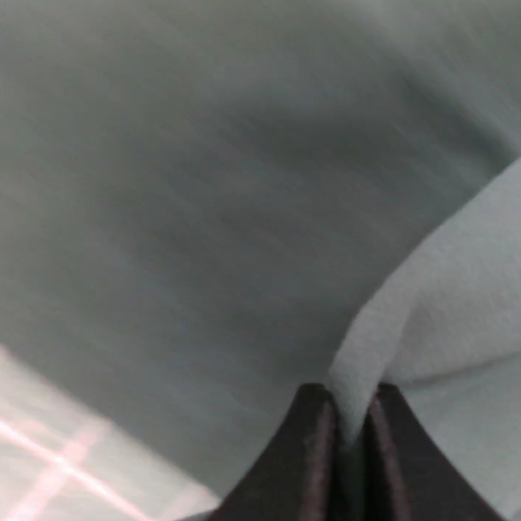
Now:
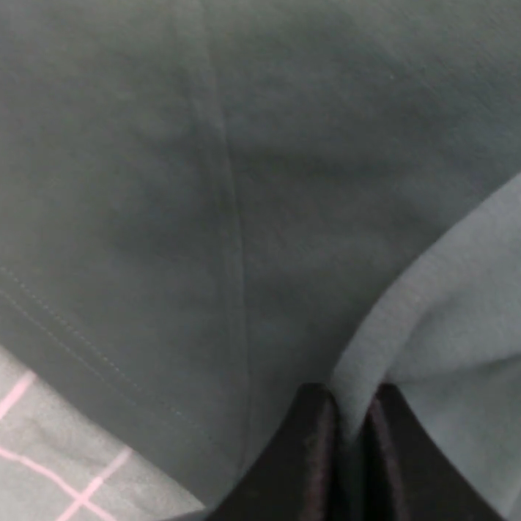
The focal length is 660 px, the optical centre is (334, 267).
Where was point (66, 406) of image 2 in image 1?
out of view
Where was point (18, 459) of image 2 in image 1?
out of view
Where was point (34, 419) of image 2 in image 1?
out of view
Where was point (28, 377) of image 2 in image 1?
out of view
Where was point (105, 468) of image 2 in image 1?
out of view
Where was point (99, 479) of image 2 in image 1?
out of view
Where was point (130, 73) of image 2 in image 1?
out of view
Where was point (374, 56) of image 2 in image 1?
out of view
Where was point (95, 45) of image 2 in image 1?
out of view
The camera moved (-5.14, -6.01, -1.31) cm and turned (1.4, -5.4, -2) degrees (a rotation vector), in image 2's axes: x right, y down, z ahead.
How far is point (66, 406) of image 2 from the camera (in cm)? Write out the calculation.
Same point in image 1: out of view, so can't triangulate
Depth ≈ 22.0 cm
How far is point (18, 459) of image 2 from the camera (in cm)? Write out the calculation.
Same point in image 1: out of view, so can't triangulate
Depth ≈ 22.9 cm
